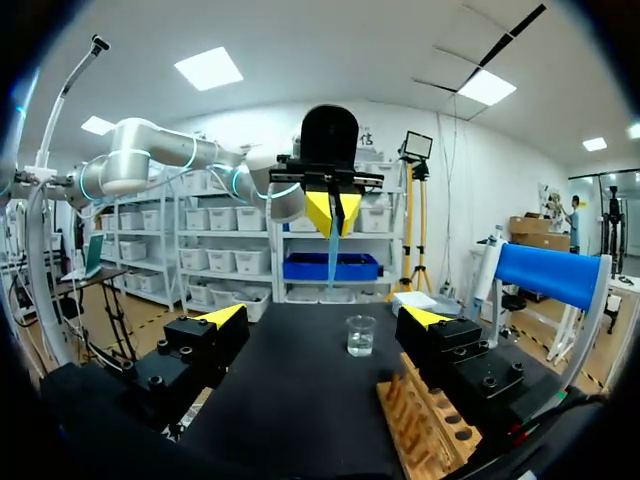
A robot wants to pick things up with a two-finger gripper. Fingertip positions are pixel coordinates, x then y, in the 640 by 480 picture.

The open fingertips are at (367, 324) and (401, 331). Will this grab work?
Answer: No

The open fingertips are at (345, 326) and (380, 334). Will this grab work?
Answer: Yes

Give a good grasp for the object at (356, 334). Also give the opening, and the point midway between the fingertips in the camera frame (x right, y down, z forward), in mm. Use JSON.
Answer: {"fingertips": [[341, 331], [379, 333]], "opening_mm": 87, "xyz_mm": [82, 225, 440]}

